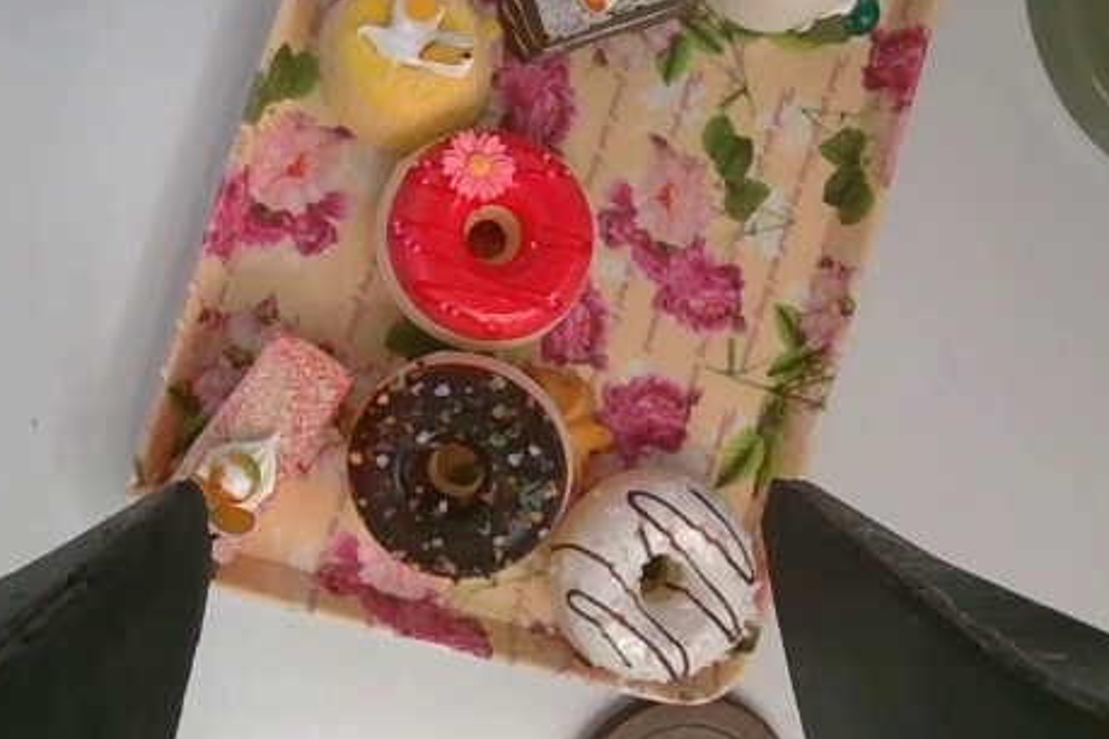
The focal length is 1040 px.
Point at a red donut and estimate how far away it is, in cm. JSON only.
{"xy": [482, 206], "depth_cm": 31.1}
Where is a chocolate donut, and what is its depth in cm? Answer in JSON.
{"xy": [460, 447], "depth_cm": 31.6}
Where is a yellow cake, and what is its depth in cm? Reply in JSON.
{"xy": [411, 49], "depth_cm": 30.3}
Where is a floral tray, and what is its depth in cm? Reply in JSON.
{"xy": [723, 129], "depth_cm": 36.2}
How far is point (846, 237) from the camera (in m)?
0.368
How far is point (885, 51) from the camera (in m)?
0.374
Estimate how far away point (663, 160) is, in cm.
35.6
